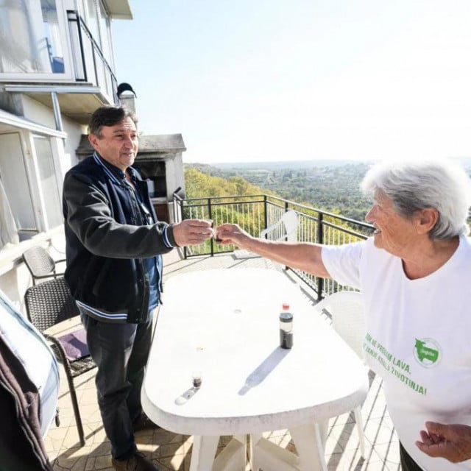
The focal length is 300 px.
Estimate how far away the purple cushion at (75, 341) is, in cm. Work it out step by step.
Opposite edges: (70, 331), (82, 358)
Physical span ≈ 20.2 cm
Apparent span = √((82 - 70)² + (358 - 331)²) = 30 px
Depth = focal length · physical span / apparent span = 300 · 20.2 / 30 = 202.0 cm
